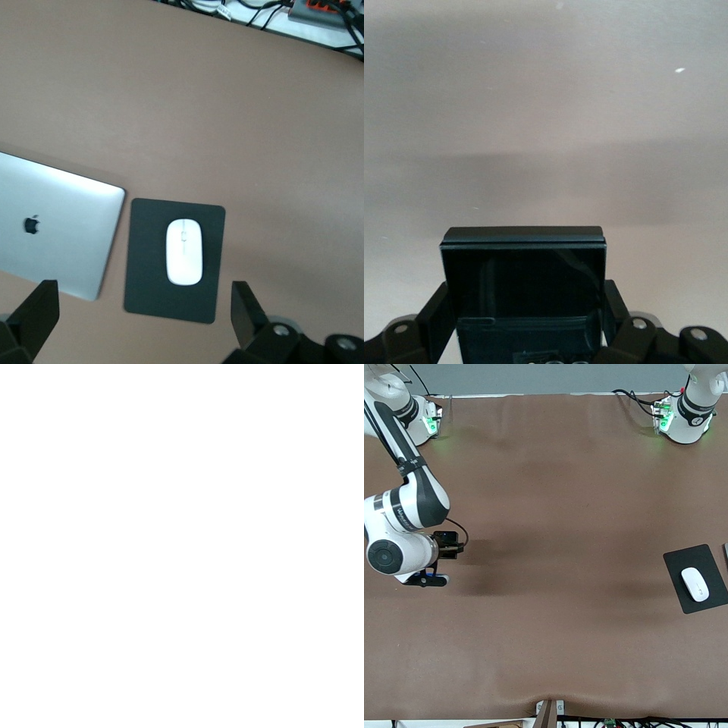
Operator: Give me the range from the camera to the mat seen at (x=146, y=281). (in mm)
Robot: 515
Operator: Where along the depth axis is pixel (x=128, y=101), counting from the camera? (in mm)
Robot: 507
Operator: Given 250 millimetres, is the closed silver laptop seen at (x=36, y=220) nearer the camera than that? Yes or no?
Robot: No.
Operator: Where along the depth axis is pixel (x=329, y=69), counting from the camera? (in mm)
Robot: 492
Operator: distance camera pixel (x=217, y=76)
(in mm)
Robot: 499
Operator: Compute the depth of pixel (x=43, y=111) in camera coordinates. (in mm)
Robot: 514
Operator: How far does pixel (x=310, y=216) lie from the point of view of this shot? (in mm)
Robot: 500
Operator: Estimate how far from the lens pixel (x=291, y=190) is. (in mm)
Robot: 500
